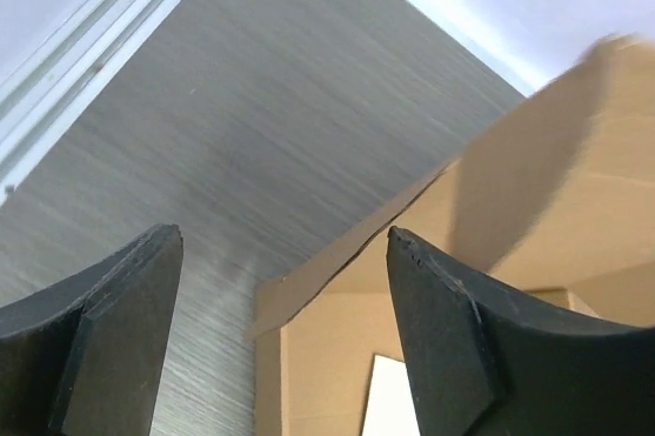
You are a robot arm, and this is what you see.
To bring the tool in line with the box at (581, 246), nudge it right.
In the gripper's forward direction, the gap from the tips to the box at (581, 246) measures 6.4 cm.
